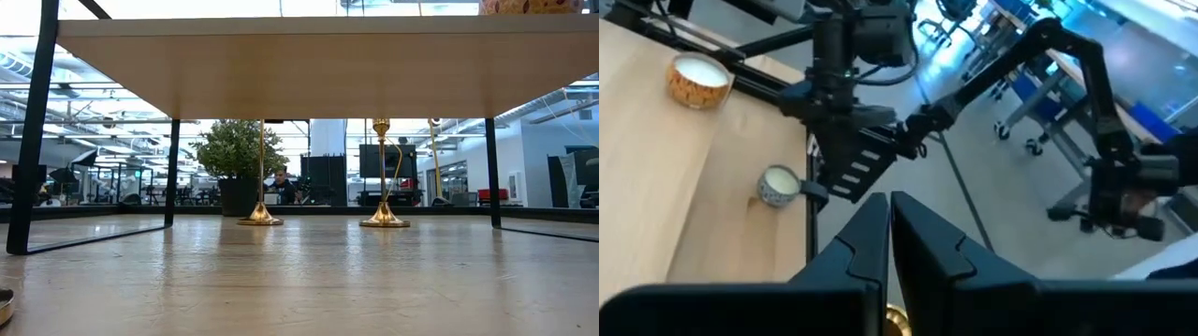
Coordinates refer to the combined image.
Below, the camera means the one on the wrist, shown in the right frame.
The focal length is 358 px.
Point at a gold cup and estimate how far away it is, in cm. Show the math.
Pixel: (698, 80)
Edge pixels: (669, 67), (726, 95)
Apparent span = sqrt((726 - 669)**2 + (95 - 67)**2) = 64 px
Actual span ~ 6.2 cm
Depth = focal length * actual span / apparent span = 358 * 6.2 / 64 = 34.7 cm
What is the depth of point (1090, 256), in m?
2.98
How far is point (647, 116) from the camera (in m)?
0.34
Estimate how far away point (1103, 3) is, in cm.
451.3
